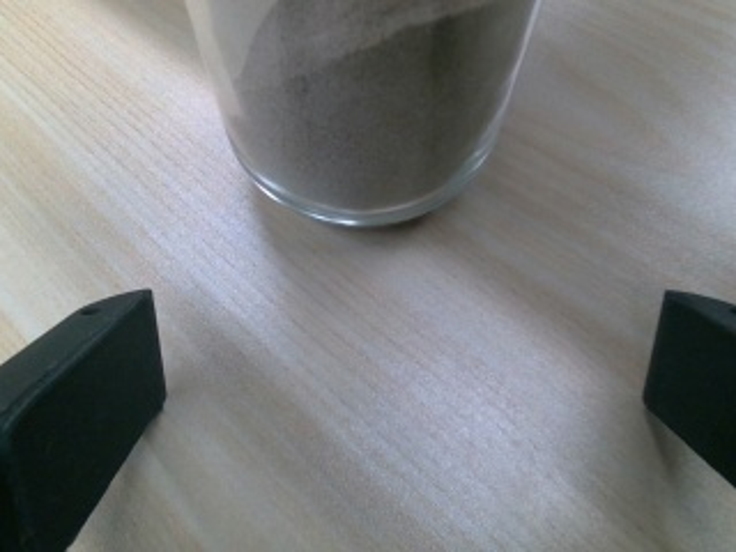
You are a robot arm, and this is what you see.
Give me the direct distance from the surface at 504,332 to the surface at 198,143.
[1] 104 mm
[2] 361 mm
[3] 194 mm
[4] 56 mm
1
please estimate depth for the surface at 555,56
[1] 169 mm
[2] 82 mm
1
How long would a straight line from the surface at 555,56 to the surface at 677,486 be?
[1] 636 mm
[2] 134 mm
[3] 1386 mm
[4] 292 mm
2
